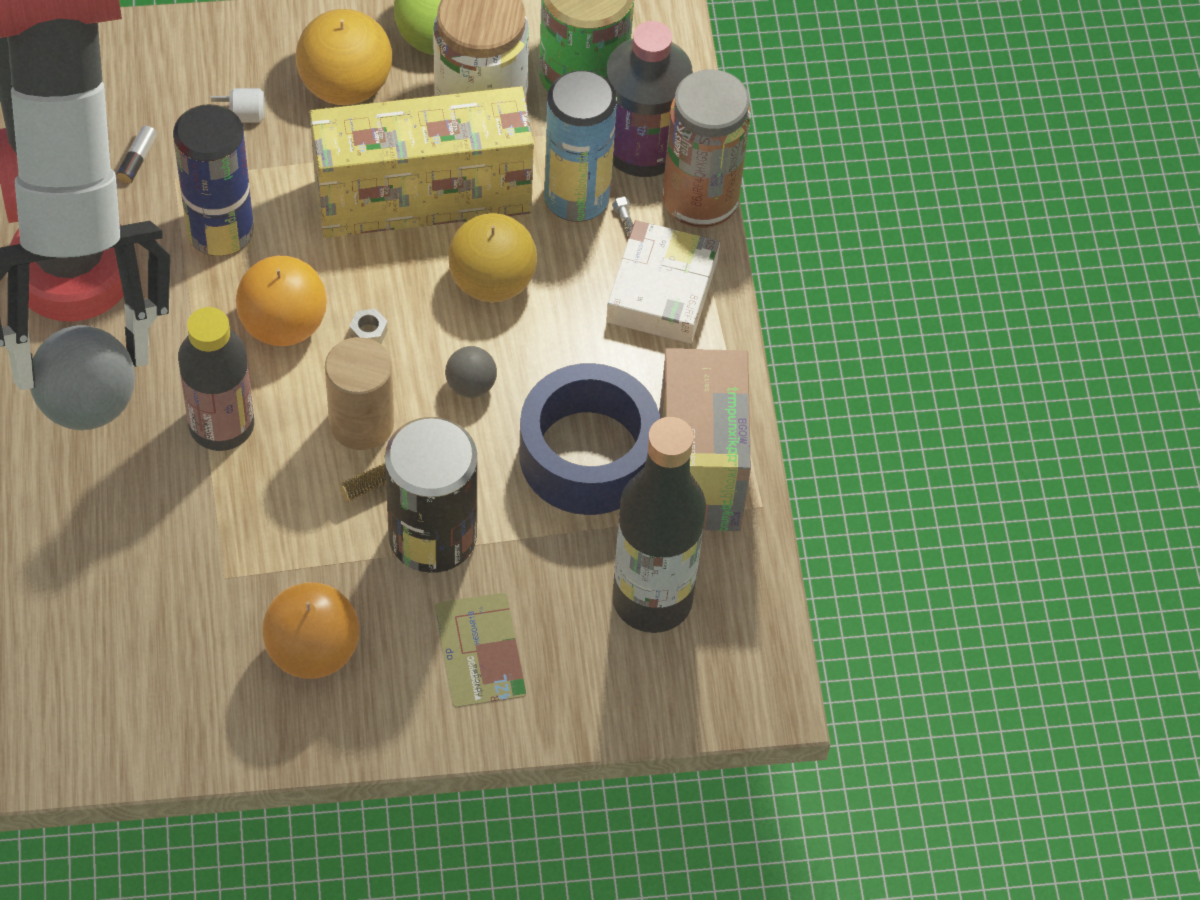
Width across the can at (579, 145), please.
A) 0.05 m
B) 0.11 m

A

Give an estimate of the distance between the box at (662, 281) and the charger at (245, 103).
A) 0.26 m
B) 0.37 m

B

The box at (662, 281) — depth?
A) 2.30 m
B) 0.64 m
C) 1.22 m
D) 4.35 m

A

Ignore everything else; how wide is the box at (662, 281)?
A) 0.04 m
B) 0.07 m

B

